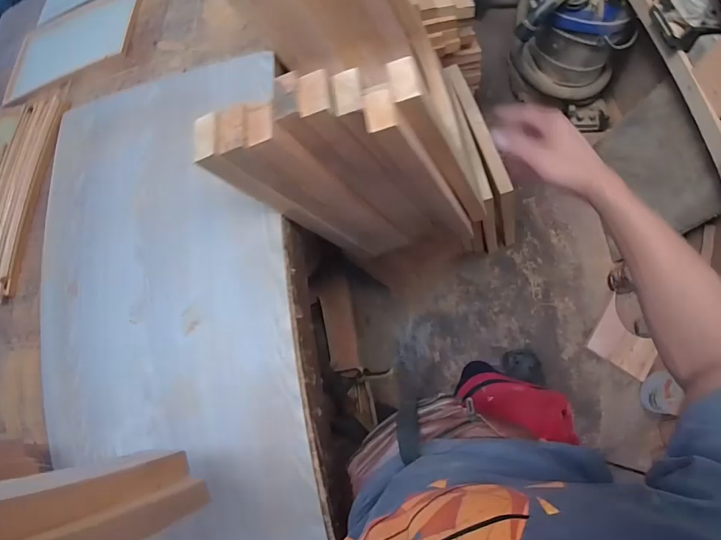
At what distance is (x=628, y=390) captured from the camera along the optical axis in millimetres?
1309

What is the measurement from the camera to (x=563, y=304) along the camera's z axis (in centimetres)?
138.6

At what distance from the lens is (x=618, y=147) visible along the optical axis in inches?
53.00

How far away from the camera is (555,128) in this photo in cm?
43.6

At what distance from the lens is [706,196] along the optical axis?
989 mm

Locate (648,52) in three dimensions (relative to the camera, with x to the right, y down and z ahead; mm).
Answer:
(1031, -772, 1252)

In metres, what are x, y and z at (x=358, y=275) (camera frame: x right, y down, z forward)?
(-0.005, 0.016, 1.391)

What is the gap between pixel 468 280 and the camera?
1.460 metres

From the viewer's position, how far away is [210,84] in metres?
0.716

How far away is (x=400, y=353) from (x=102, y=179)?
1.004m

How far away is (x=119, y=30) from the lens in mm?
782

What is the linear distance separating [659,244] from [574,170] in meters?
0.119

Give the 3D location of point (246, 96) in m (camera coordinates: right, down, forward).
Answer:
(-0.193, -0.282, 0.697)

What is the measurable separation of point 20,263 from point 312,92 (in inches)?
25.96

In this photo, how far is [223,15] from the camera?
70.1 cm

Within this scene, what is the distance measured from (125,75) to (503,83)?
4.292 feet
